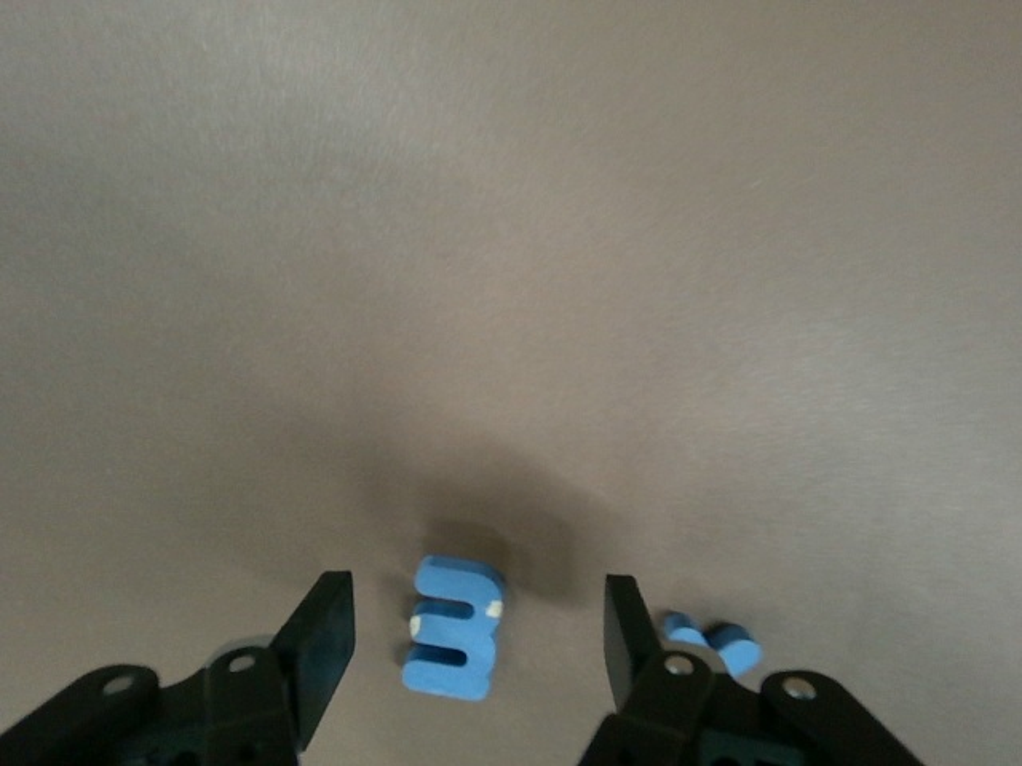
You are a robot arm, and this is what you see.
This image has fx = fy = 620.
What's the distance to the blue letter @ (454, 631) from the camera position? That's 163 millimeters.
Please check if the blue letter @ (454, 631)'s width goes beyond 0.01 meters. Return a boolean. True
